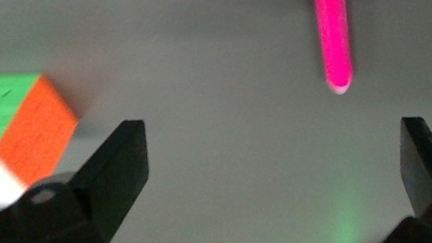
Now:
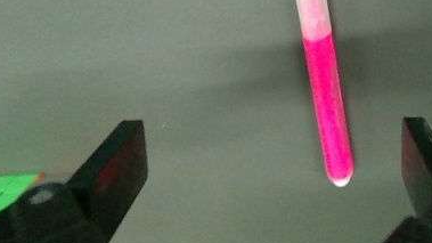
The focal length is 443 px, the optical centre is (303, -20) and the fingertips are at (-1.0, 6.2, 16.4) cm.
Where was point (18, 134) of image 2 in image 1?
[14, 40]
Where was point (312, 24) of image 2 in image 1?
out of view
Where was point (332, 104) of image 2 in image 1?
[336, 23]
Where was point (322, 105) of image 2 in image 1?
[326, 24]
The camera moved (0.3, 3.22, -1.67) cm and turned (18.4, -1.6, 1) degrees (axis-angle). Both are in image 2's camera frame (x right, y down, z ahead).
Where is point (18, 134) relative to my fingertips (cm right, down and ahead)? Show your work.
Match in image 1: (14, 40)
Lens distortion: small
Without the rotation = (14, 40) rotated by (-18.4, 1.6, -1) degrees = (5, 200)
Disparity in y = 200 − 134 = 66 px
Pixels from centre = 200 − (-20) = 220 px
Depth = (focal length × move down − pixels from centre × move ahead) / disparity = (443 × 3.22 − 220 × (-1.67)) / 66 = (1426.46 − (-367.4)) / 66 = 1793.86 / 66 = 27.2 cm
Right of the camera = (x − centre x) × depth / focal length = (18 − 303) × 27.2 / 443 = -17.5 cm
Down from the camera = (y − centre y) × depth / focal length = (134 − (-20)) × 27.2 / 443 = 9.5 cm
From the fingertips = (right, down, depth) − fingertips = (-17.5, 9.5, 27.2) − (-1.0, 6.2, 16.4) = (-16.5, 3.3, 10.8) cm
Is that point where the fingertips would close? no
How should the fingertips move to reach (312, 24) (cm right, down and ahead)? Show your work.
Match in image 1: out of view, so can't triangulate
Depth ≈ 22.4 cm
Right of the camera = (x − centre x) × depth / focal length = (312 − 303) × 22.4 / 443 = 0.5 cm
Down from the camera = (y − centre y) × depth / focal length = (24 − (-20)) × 22.4 / 443 = 2.2 cm
From the fingertips = (right, down, depth) − fingertips = (0.5, 2.2, 22.4) − (-1.0, 6.2, 16.4) = (1.5, -4.0, 6.0) cm
Is that point where the fingertips would close? no
